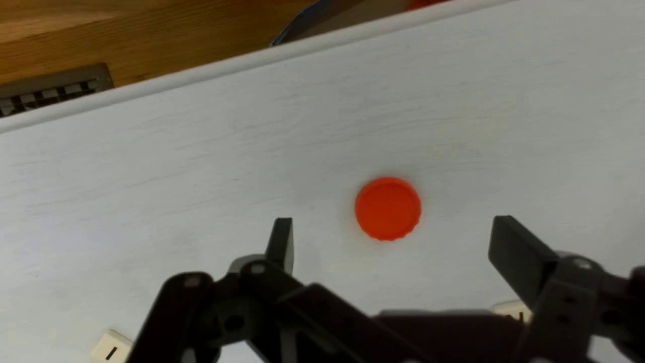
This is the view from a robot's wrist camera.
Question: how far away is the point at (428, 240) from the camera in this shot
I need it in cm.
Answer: 19.1 centimetres

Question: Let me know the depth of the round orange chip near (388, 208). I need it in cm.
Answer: 18.3 centimetres

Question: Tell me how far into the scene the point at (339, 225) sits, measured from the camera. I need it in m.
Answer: 0.190 metres

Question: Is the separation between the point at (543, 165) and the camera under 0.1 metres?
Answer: nope

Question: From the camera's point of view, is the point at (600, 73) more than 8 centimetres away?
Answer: yep

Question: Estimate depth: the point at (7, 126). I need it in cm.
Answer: 17.8 centimetres

